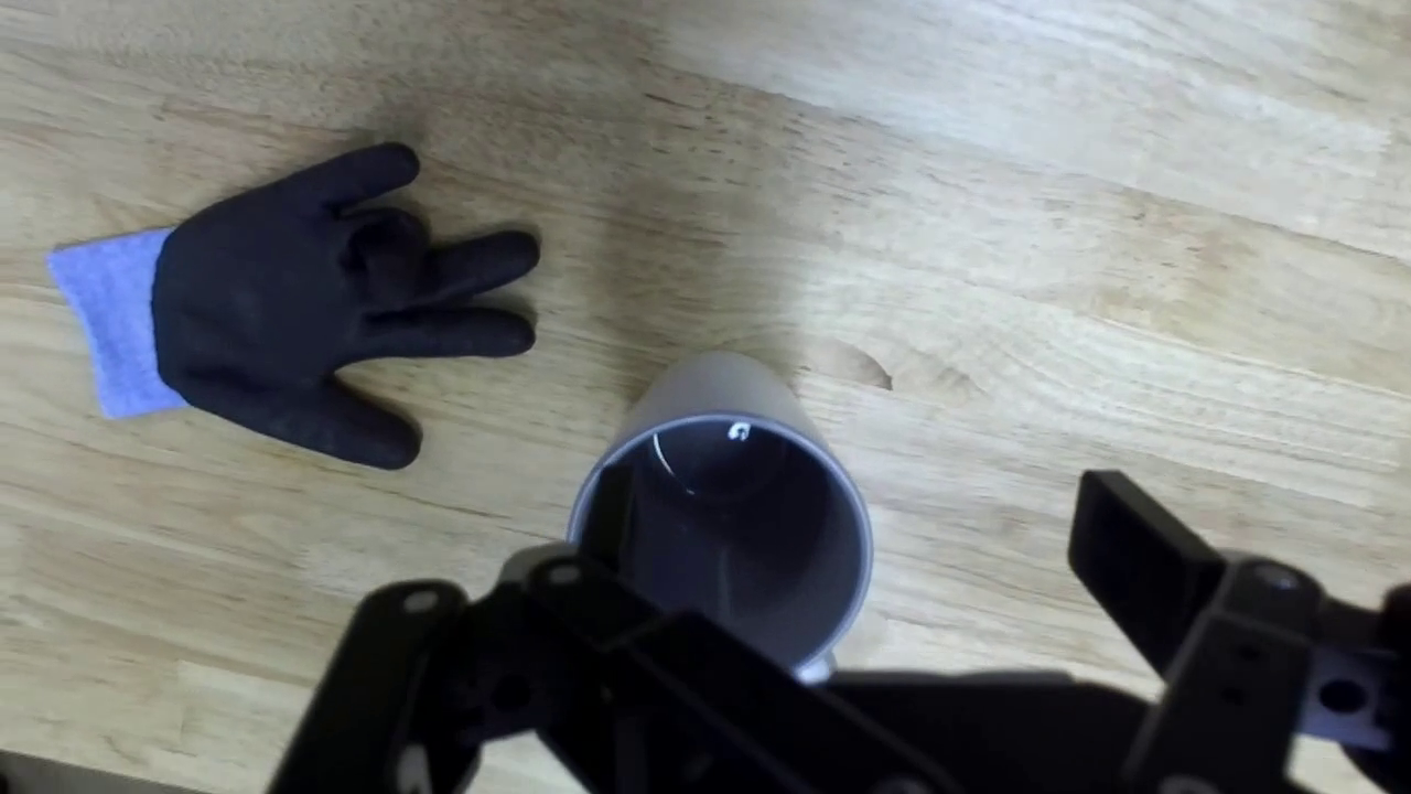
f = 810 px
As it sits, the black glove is 0.024 m tall.
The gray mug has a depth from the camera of 0.329 m.
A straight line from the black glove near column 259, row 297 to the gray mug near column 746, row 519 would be 0.211 m long.
